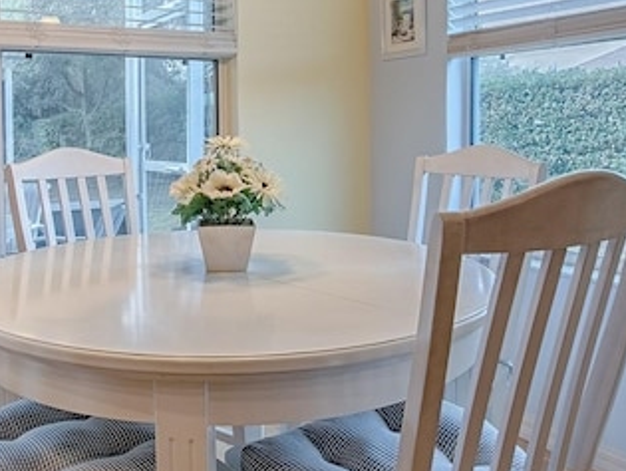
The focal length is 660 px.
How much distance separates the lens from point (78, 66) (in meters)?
2.34

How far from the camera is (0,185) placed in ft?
7.30

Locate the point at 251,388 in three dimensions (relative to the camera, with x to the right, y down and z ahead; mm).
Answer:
(-98, 227, 1032)

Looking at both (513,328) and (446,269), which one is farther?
(513,328)

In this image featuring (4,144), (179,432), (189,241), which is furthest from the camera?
(4,144)

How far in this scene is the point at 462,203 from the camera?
1940mm

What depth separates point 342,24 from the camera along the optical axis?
292 cm

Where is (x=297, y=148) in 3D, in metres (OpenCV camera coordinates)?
(-0.08, -0.38, 2.86)

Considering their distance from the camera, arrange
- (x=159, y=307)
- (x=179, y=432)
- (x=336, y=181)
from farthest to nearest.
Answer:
(x=336, y=181), (x=159, y=307), (x=179, y=432)

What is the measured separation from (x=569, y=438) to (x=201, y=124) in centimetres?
199

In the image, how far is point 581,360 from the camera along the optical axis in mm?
1050

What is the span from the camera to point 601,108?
2.28 m

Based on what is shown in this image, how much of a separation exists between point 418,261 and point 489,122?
1223 millimetres

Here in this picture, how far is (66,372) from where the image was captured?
1.04 metres

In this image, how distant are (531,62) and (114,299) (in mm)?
1853

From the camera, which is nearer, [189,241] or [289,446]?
[289,446]

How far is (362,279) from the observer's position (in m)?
1.45

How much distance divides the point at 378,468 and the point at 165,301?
1.60 ft

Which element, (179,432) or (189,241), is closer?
(179,432)

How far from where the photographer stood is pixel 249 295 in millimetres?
1319

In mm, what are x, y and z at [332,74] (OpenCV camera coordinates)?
(82, -721, 2919)

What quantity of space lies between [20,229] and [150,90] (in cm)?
92

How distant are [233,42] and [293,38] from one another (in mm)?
297
